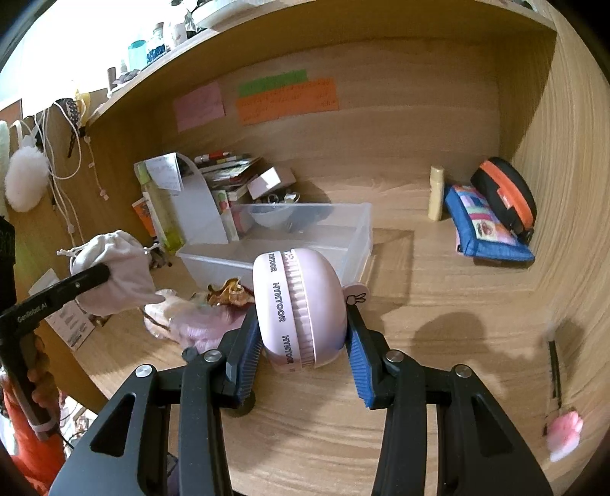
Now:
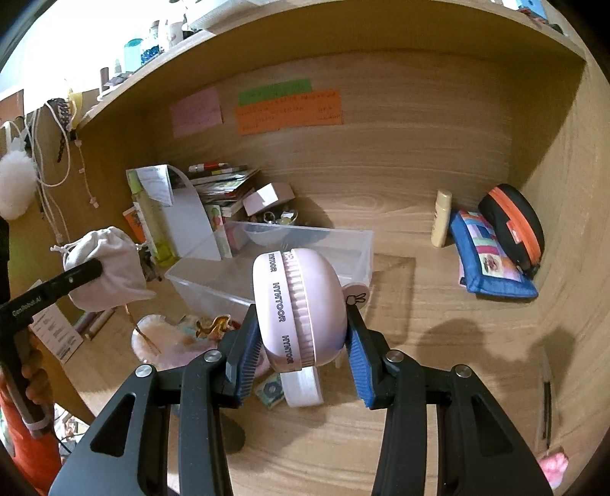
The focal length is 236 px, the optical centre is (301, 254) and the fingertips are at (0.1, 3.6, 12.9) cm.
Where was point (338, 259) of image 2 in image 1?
[339, 234]
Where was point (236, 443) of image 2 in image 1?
[245, 407]
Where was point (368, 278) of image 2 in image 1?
[368, 249]
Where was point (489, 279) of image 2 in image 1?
[484, 242]
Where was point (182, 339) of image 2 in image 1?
[192, 312]
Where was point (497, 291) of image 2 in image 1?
[493, 254]
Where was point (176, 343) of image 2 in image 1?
[187, 317]
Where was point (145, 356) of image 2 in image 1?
[157, 328]
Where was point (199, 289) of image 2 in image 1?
[209, 264]
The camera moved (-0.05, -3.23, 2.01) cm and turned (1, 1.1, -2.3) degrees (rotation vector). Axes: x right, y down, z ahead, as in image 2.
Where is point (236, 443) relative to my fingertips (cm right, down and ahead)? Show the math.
Same point in image 1: (245, 407)
Lens distortion: too large to triangulate
Depth by eye ≈ 16.7 cm
Right of the camera ≈ -6.4 cm
Down from the camera ≈ 18.4 cm
From the fingertips = (right, down, depth) − fingertips = (-6.4, 18.4, 16.7) − (0.1, 3.6, 12.9) = (-6.5, 14.8, 3.8) cm
Between the fingers? no
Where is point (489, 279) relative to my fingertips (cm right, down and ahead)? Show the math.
Same point in image 1: (484, 242)
Lens distortion: too large to triangulate
Depth by eye ≈ 22.5 cm
Right of the camera ≈ 23.5 cm
Down from the camera ≈ 3.1 cm
From the fingertips = (right, down, depth) − fingertips = (23.5, 3.1, 22.5) − (0.1, 3.6, 12.9) = (23.4, -0.5, 9.6) cm
Between the fingers? no
